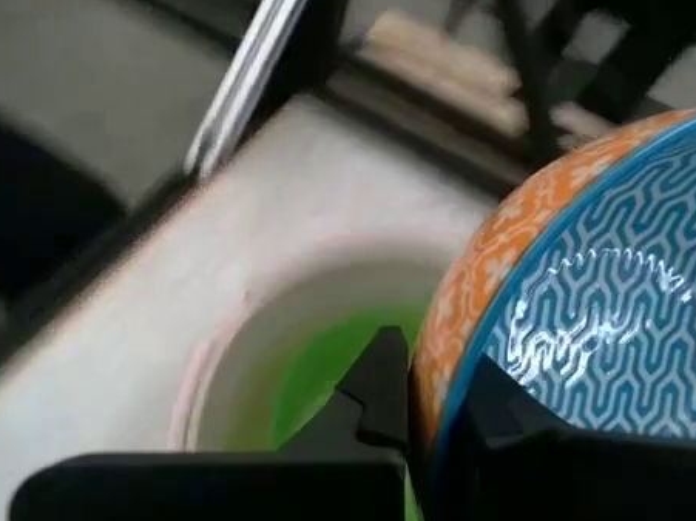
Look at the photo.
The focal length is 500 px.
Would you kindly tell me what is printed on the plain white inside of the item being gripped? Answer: Its inside isn't plain white; it is blue with a pale wavy geometric pattern.
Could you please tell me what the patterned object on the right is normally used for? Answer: It is normally used for holding or serving food, such as soup or cereal.
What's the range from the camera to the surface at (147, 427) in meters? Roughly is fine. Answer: The surface at (147, 427) sits about 0.23 m away.
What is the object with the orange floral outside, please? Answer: A bowl.
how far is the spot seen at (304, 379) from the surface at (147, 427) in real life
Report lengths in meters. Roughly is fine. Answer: Roughly 0.08 m in a straight line.
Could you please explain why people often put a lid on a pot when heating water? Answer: A lid keeps the heat and steam in, so the water boils sooner.
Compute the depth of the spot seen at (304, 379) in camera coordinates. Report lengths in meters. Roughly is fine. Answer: Somewhere near 0.22 m.
